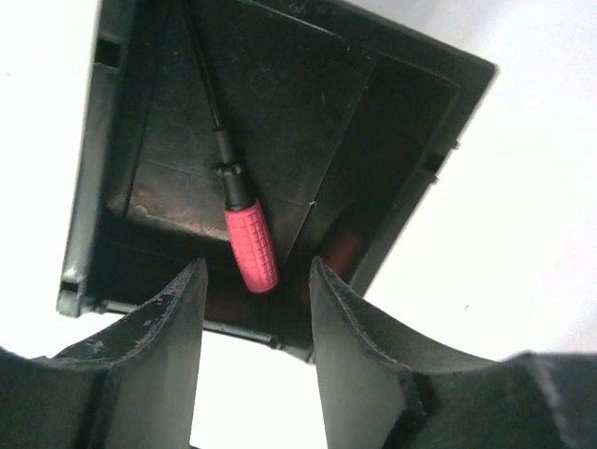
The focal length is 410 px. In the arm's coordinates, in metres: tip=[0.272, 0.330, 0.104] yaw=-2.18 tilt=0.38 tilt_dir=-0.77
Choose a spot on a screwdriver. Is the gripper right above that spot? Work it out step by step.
Screwdriver: at (247, 226)
Where the gripper would land: (251, 188)
Offset right in the image ~ -0.003 m
Offset up in the image ~ -0.017 m
Image right, in the arm's axes = (cos(yaw), sin(yaw)) = (cos(-2.18), sin(-2.18)) = (-0.572, -0.820)
Image up, in the arm's axes = (-sin(yaw), cos(yaw)) = (0.820, -0.572)
Move = offset right * image right + offset up * image up = -0.003 * (-0.572, -0.820) + (-0.017) * (0.820, -0.572) = (-0.012, 0.012) m
New position = tip + move = (0.272, 0.330) + (-0.012, 0.012) = (0.260, 0.342) m
Length of the move = sqrt((-0.012)**2 + 0.012**2) = 0.017 m
Lined up (within 0.02 m)? 0.017 < 0.02, so yes
